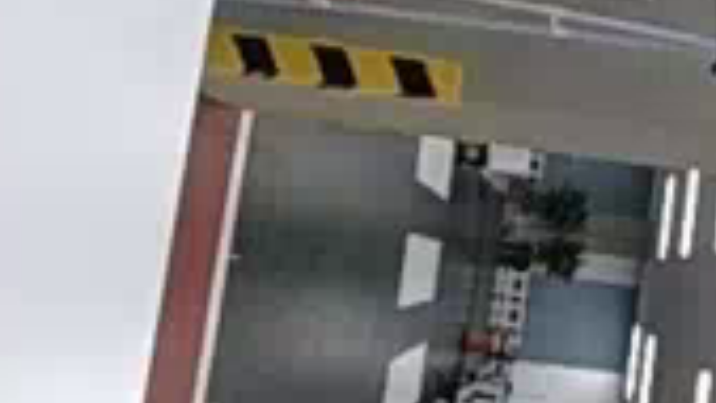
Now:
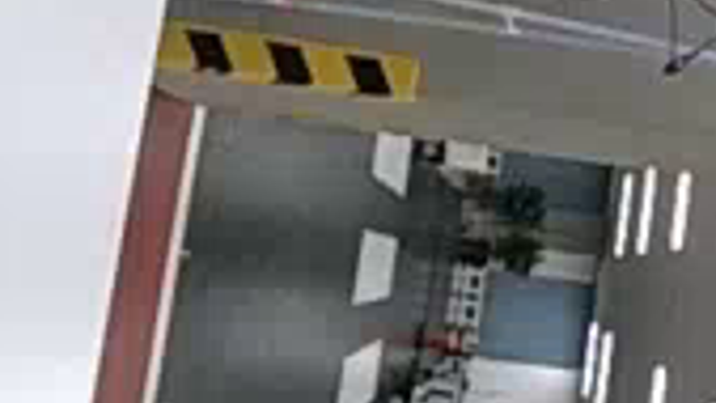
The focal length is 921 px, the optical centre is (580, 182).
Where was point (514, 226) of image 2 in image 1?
[557, 230]
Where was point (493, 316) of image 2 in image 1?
[536, 319]
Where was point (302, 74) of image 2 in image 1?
[348, 77]
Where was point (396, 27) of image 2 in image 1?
[439, 29]
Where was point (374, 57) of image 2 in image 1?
[419, 59]
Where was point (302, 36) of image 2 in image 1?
[348, 39]
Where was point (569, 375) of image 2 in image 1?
[612, 378]
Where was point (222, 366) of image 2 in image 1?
[270, 368]
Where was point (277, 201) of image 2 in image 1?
[323, 204]
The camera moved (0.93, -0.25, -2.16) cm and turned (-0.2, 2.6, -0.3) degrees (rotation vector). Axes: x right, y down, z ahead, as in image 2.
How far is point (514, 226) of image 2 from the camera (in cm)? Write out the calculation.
Same point in image 1: (557, 230)
Lens distortion: small
With the camera's turn undone = (557, 230) rotated by (0.2, -2.6, 0.3) degrees = (515, 227)
Parallax in x = 515 - 514 = 1 px, too small to triangulate
Depth by eye ~ 1008.2 cm
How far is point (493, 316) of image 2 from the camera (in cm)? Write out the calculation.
Same point in image 1: (536, 319)
Lens distortion: small
With the camera's turn undone = (536, 319) rotated by (0.2, -2.6, 0.3) degrees = (493, 316)
Parallax in x = 493 - 493 = 0 px, too small to triangulate
Depth by eye ~ 1000.3 cm
